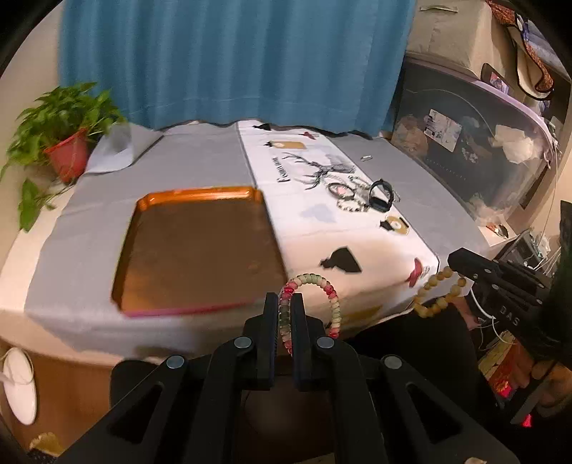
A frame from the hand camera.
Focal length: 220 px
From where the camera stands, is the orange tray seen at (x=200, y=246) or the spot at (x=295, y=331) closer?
spot at (x=295, y=331)
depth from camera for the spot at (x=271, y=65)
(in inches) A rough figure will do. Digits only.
22
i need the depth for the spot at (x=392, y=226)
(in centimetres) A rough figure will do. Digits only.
43
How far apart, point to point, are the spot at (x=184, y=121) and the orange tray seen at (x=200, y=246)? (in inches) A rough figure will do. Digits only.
23
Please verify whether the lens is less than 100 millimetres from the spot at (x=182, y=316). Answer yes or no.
no
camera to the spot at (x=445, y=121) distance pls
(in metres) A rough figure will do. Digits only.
0.53
